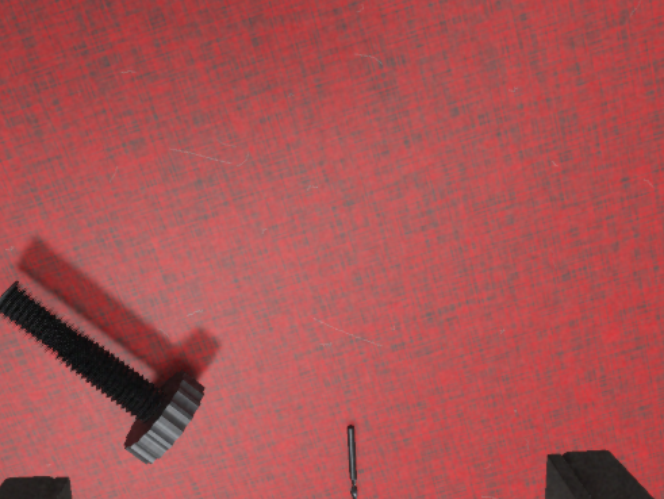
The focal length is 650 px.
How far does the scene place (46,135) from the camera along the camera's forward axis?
25.2 centimetres

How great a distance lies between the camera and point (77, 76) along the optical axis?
246 millimetres

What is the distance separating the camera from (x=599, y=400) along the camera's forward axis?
307 mm

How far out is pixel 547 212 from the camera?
276mm

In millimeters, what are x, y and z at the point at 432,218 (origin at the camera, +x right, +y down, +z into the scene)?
(42, -13, 274)

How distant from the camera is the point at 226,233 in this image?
0.270 metres

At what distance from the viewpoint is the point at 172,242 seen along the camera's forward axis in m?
0.270

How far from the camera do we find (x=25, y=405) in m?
0.290

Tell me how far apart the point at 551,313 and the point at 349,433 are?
0.105m

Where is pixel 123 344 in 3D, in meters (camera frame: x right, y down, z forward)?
(-0.091, 0.041, 0.283)

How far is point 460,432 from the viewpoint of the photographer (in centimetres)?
30.8
